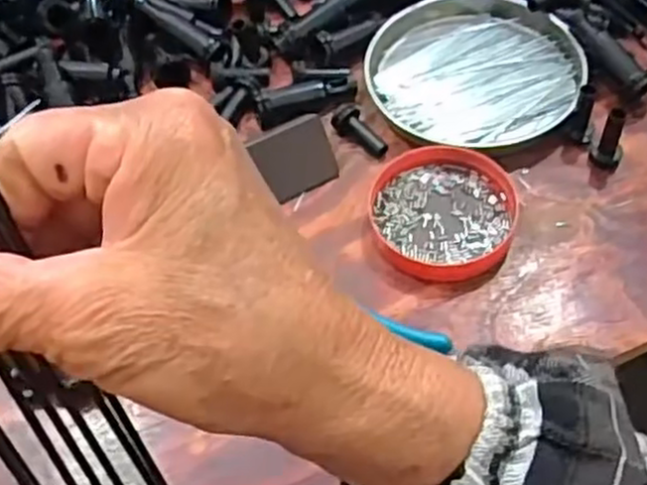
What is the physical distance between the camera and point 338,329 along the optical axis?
181 mm

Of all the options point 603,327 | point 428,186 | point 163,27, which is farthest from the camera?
point 163,27

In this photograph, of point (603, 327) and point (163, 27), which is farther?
point (163, 27)

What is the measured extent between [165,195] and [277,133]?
27.7 cm

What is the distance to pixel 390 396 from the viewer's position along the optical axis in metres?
0.18

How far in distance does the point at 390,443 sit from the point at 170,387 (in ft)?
0.18

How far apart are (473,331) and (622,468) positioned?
19.8 cm

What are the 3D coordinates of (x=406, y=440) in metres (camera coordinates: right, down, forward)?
(0.021, 0.049, 0.187)

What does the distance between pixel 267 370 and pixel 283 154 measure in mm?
292

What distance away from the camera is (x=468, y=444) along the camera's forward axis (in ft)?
0.63

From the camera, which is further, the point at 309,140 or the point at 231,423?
the point at 309,140

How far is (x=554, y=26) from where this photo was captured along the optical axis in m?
0.50

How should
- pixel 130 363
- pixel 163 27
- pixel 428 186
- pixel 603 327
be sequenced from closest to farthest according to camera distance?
1. pixel 130 363
2. pixel 603 327
3. pixel 428 186
4. pixel 163 27

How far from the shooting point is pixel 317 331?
17.7 cm

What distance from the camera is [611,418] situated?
19.8 cm

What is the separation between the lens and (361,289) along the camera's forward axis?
15.87 inches

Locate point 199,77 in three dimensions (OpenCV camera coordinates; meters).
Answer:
(-0.083, -0.111, 0.510)

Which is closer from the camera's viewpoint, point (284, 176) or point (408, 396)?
point (408, 396)

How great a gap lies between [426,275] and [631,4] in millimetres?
263

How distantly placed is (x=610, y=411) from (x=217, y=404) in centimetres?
10.5

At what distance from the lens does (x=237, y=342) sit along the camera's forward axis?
170mm

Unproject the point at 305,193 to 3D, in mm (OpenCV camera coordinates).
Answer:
(-11, -29, 450)

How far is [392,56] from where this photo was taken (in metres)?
0.51
